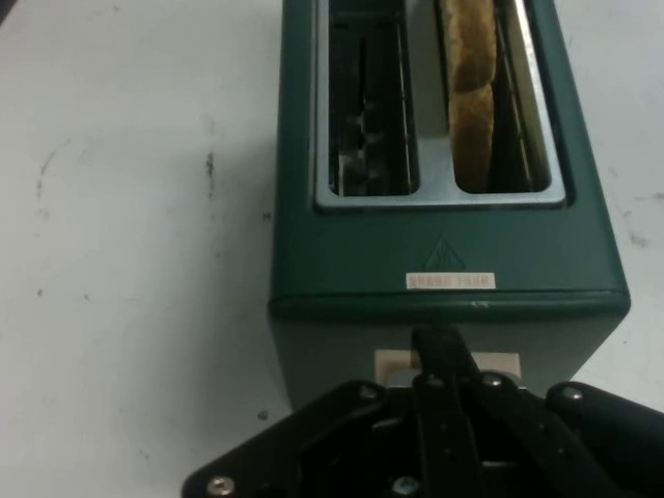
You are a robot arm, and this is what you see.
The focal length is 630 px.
Estimate depth: pixel 67,407. -> 36.7 centimetres, roughly.
Is it the case that pixel 419,52 is closer to the camera than pixel 369,25? Yes or no? -> yes
Can you estimate how far pixel 61,28 is from pixel 67,407? -> Close to 32.9 centimetres.
How far is pixel 376,300 from where the picture was taken? -> Its depth is about 21.9 centimetres.
Is pixel 449,297 in front of pixel 61,28, as seen from the camera? Yes or no? -> yes
What's the distance to pixel 402,315 from the camera position? -> I'd say 22.0 centimetres.
